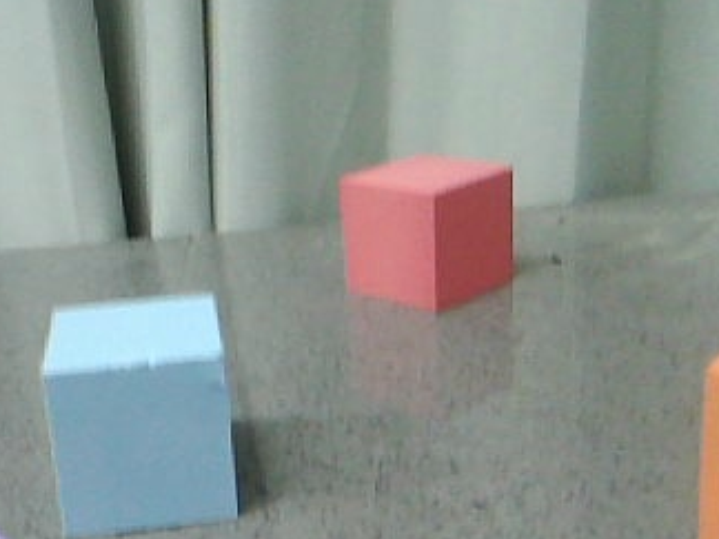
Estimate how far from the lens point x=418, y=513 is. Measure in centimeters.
Approximately 36.7 centimetres
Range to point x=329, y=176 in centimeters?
Approximately 72.5 centimetres
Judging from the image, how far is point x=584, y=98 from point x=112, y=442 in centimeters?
Approximately 44.4 centimetres
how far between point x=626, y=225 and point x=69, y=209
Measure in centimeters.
Approximately 34.4 centimetres
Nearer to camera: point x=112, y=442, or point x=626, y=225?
Point x=112, y=442
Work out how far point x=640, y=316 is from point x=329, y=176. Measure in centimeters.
Approximately 26.0 centimetres
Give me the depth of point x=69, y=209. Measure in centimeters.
Approximately 69.7 centimetres
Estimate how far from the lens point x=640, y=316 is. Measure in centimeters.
Approximately 53.0 centimetres
